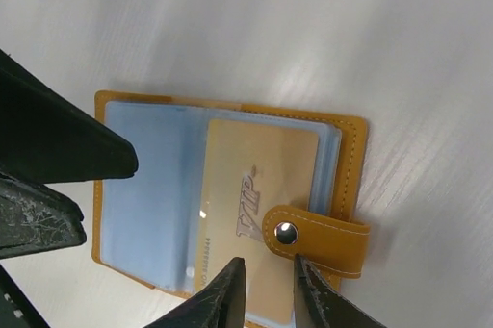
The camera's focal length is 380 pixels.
Question: how far forward along the approach axis is the gold credit card relative to the finger tips
(in centimeters)
Answer: roughly 4.2 cm

Question: Determine whether the gripper is lined up with the card holder near (331, 239) to a tolerance of 5 cm. Write 1 for yes and 0 for no.
Answer: 1

Question: how much further forward from fingertips to the card holder near (331, 239)
(in centimeters)
Answer: roughly 0.5 cm

Question: Is the gold credit card left or right of the gripper, and by how much, in centimeters?
Answer: 0.5 cm to the left

